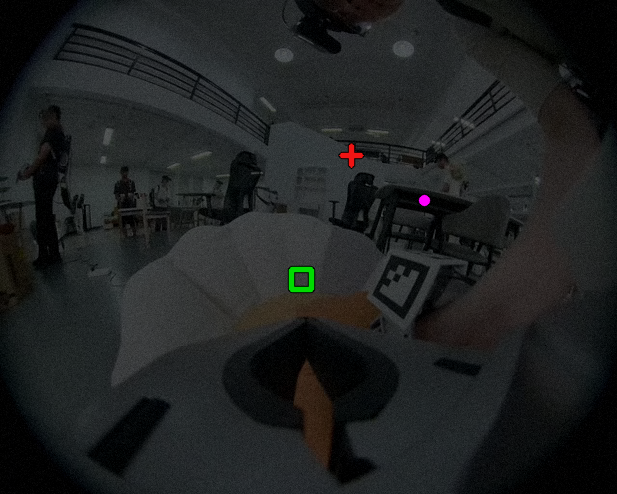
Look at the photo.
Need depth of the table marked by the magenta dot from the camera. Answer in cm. It's roughly 72 cm from the lens.
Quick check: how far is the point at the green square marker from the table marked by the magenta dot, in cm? 86 cm
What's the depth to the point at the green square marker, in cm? I'd estimate 55 cm.
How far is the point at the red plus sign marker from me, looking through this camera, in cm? The point at the red plus sign marker sits about 377 cm away.
